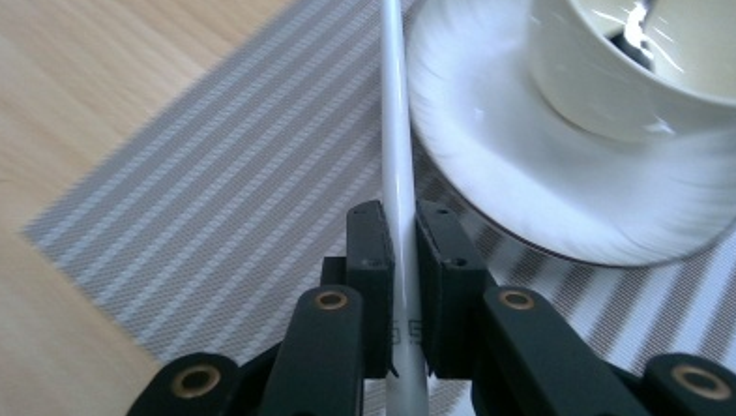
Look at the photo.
Determine whether the thin white stick at pixel x=396, y=163 is positioned at a distance of less than 8in from the camera. Answer yes or no.
Yes
I'm wondering how far the thin white stick at pixel x=396, y=163 is from the white saucer at pixel x=487, y=163. I need it in inches. Digits only.
4.0
Judging from the image, how far is point x=133, y=246 from point x=148, y=195? I need it in inches. Digits only.
1.0
Estimate depth: point x=727, y=90. I need it in inches. Digits only.
7.4
What's the camera's distance to the white saucer at pixel x=487, y=163? I need it in inches. Digits only.
8.1
Estimate the distance from the camera to point x=133, y=246. I need it in inches. Digits only.
7.1
What distance is point x=139, y=169 from the camera at? I need it in inches. Digits only.
7.6
I want to know how far point x=148, y=195 is from the camera. I need it in inches. Digits only.
7.5
